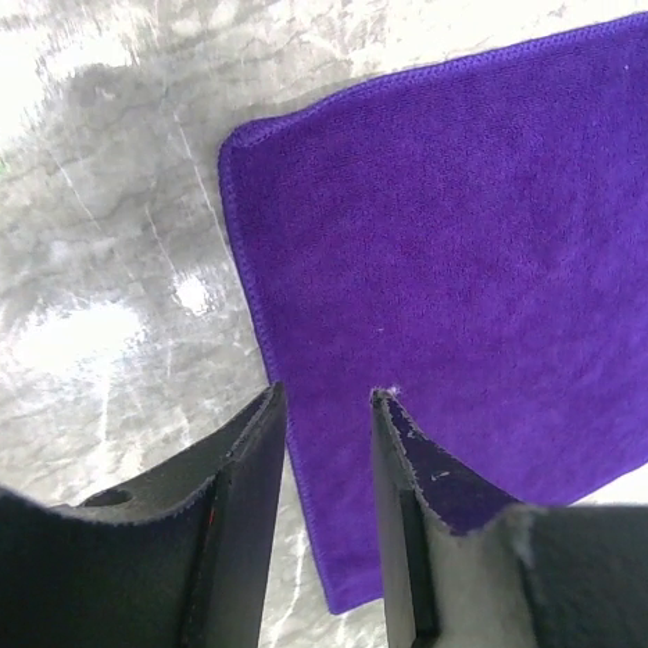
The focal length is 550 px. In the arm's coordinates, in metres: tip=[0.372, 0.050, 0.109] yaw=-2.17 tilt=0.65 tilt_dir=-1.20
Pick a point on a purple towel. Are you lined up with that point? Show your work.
Purple towel: pixel (534, 236)
Where the gripper would land if it went straight down: (250, 306)
Gap right in the picture ≈ 0.148 m
Gap up in the picture ≈ 0.020 m
Picture right, in the arm's axes = (cos(yaw), sin(yaw)) = (cos(-2.17), sin(-2.17)) = (-0.564, -0.826)
Picture up, in the arm's axes = (-sin(yaw), cos(yaw)) = (0.826, -0.564)
Move = gap right × picture right + gap up × picture up = 0.148 × (-0.564, -0.826) + 0.020 × (0.826, -0.564) = (-0.067, -0.134) m
Goal = tip + move = (0.372, 0.050) + (-0.067, -0.134) = (0.305, -0.084) m
Length of the move = √((-0.067)² + (-0.134)²) = 0.150 m
Lined up (within 0.02 m)? 0.150 ≥ 0.02, so no
